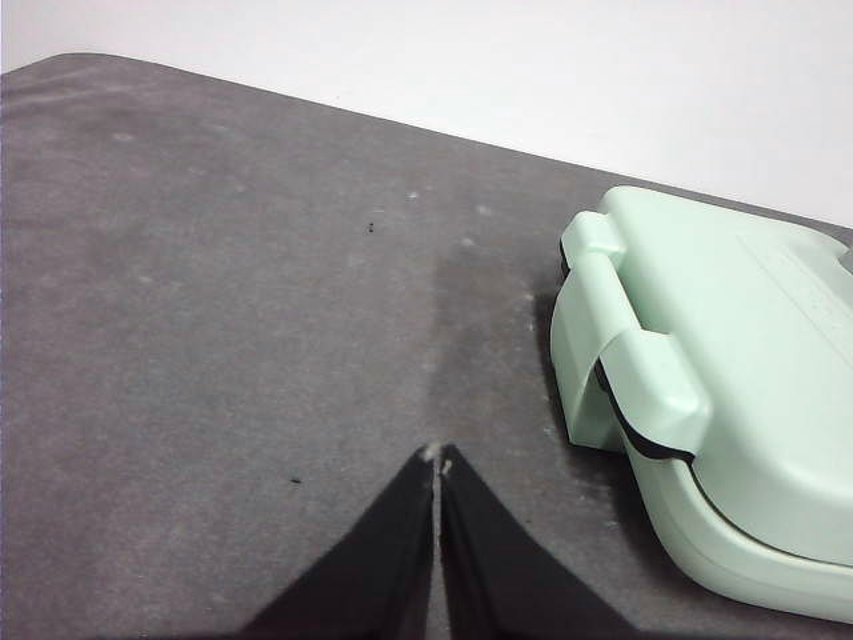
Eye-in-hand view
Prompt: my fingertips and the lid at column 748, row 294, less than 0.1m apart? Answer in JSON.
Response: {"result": false}

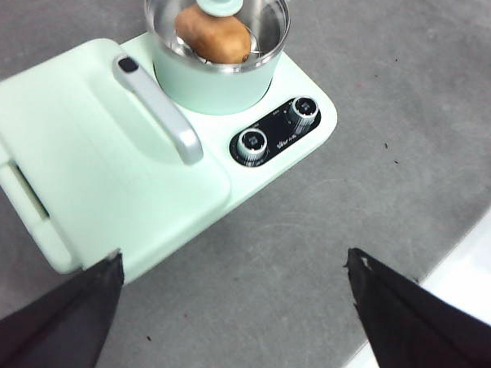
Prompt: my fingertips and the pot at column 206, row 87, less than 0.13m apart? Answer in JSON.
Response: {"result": false}

